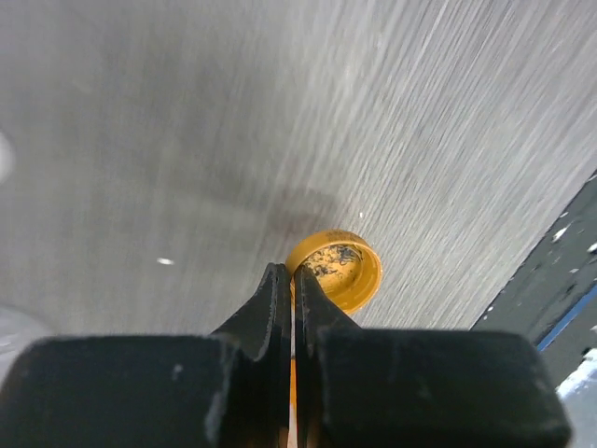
- How far back from the lens is the point at (415, 314)?
(A) 219 mm (B) 112 mm
- A
- How far back from the lens is the point at (181, 282)?
(A) 382 mm (B) 183 mm
- B
- How far back from the lens is the point at (94, 130)?
(A) 294 mm (B) 427 mm (C) 202 mm (D) 139 mm
- D
- How far back from the lens is the point at (477, 115)?
(A) 158 mm (B) 80 mm
- A
